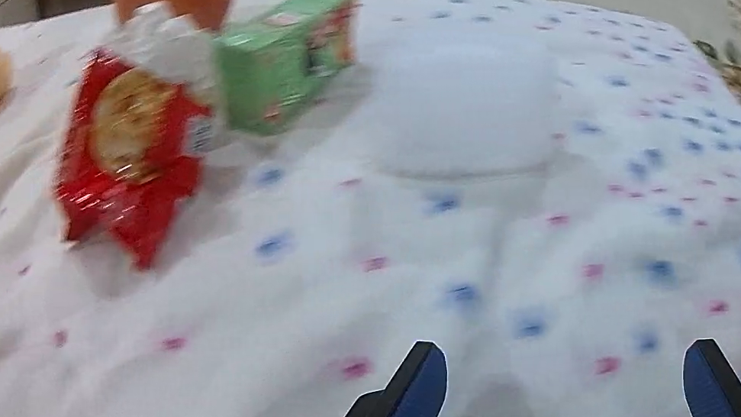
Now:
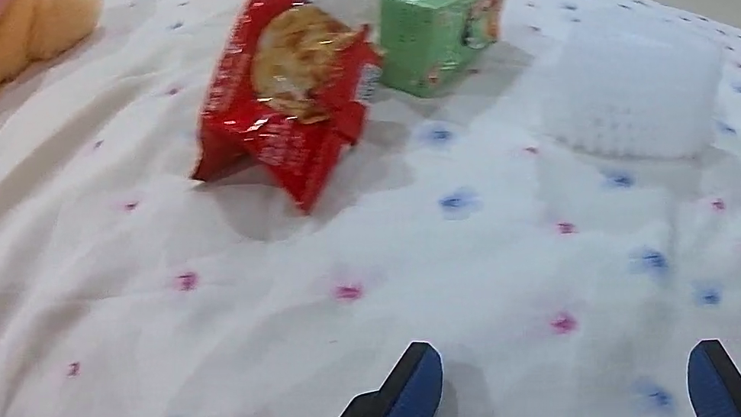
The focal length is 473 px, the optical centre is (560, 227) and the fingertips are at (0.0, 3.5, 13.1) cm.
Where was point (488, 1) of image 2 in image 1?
[331, 26]
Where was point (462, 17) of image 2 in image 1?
[300, 48]
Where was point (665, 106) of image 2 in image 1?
[490, 119]
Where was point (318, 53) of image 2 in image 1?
[146, 115]
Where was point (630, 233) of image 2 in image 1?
[444, 263]
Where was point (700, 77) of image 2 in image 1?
[529, 85]
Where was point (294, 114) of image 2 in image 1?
[128, 177]
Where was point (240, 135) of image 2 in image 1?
[80, 204]
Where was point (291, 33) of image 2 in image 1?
[122, 98]
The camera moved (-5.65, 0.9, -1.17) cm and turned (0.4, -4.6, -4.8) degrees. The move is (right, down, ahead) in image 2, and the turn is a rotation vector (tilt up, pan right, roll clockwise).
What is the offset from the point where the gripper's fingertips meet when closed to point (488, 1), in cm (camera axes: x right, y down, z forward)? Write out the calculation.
Match in image 1: (331, 26)
Lens distortion: too large to triangulate
Depth by eye: about 23.1 cm
Right of the camera: about -3.9 cm
Down from the camera: about -12.2 cm
From the fingertips = (right, down, depth) - fingertips = (-3.9, -12.2, 23.1) - (0.0, 3.5, 13.1) = (-3.9, -15.7, 10.0) cm
Between the fingers? no
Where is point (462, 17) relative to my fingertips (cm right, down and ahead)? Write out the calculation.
Match in image 1: (300, 48)
Lens distortion: too large to triangulate
Depth by eye: about 21.4 cm
Right of the camera: about -4.8 cm
Down from the camera: about -10.4 cm
From the fingertips = (right, down, depth) - fingertips = (-4.8, -10.4, 21.4) - (0.0, 3.5, 13.1) = (-4.8, -13.9, 8.3) cm
Between the fingers? no
